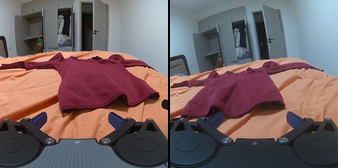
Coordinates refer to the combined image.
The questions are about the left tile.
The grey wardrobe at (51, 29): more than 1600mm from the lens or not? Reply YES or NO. YES
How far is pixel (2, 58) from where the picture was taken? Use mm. 749
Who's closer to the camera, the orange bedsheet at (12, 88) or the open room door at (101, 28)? orange bedsheet
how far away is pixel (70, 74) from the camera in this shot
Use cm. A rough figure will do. 33
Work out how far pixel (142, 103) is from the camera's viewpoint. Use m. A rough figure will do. 0.24
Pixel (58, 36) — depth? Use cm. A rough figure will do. 274
